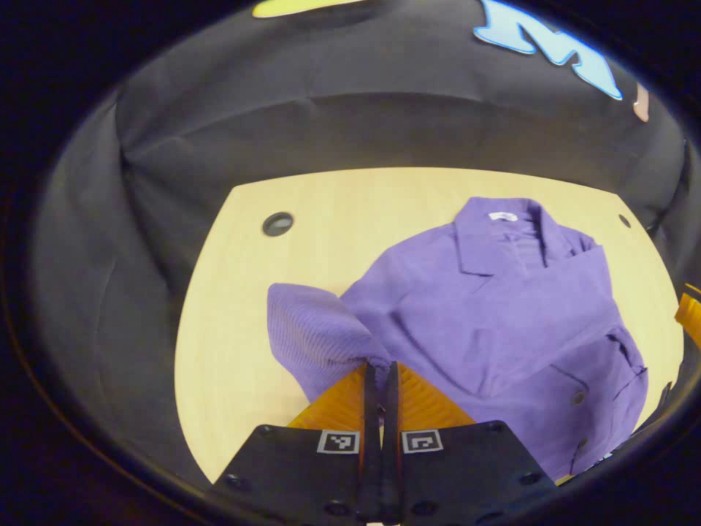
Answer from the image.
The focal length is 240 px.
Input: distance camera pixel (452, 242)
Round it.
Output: It's roughly 28 cm from the lens.
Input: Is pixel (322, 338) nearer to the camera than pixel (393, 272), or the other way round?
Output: Pixel (322, 338) is nearer.
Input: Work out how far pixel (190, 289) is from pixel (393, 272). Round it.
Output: They're about 31 cm apart.
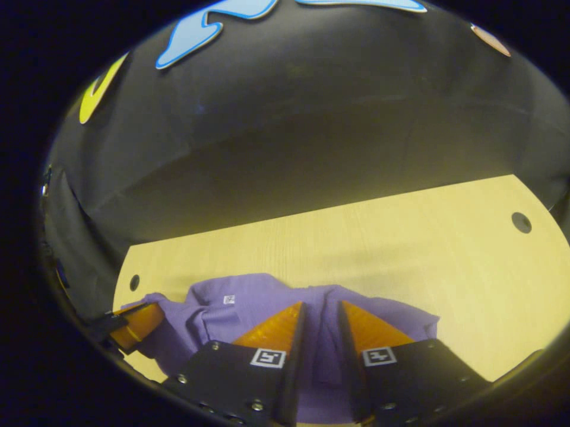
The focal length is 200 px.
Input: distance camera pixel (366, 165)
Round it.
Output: It's roughly 26 cm from the lens.
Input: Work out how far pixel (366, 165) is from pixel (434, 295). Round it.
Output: They're about 23 cm apart.
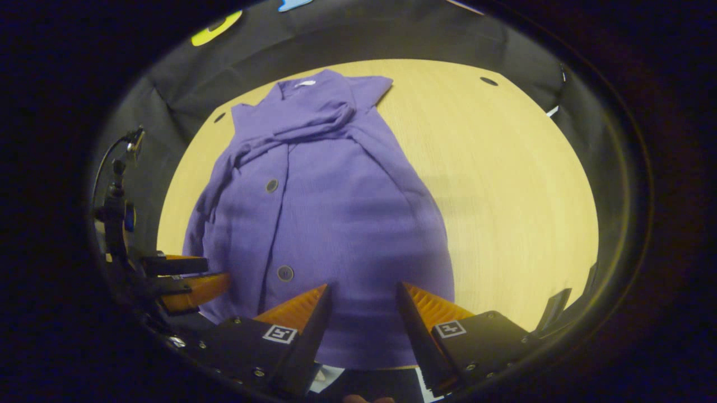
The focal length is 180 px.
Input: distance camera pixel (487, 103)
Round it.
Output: It's roughly 24 cm from the lens.
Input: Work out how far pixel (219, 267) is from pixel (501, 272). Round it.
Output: They're about 35 cm apart.
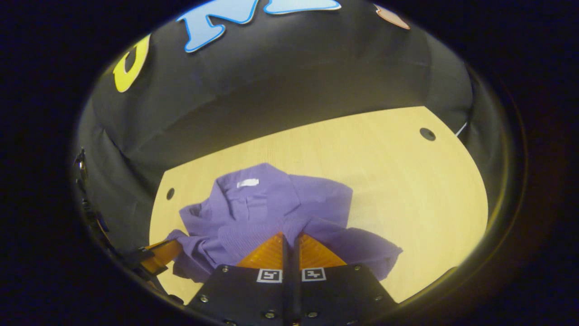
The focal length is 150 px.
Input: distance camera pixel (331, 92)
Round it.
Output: It's roughly 32 cm from the lens.
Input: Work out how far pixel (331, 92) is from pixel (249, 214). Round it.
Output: They're about 38 cm apart.
